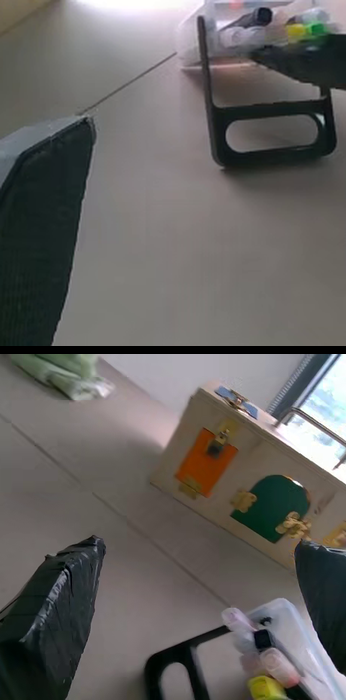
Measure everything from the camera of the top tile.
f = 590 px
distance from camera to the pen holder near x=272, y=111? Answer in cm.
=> Approx. 30.9 cm.
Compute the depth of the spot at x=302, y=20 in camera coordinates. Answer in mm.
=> Approx. 280 mm.
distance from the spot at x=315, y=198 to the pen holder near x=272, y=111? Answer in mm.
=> Approx. 52 mm.
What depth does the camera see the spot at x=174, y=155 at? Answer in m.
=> Approx. 0.342 m.
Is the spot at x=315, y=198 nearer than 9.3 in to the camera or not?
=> No.
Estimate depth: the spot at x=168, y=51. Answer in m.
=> Approx. 0.433 m.
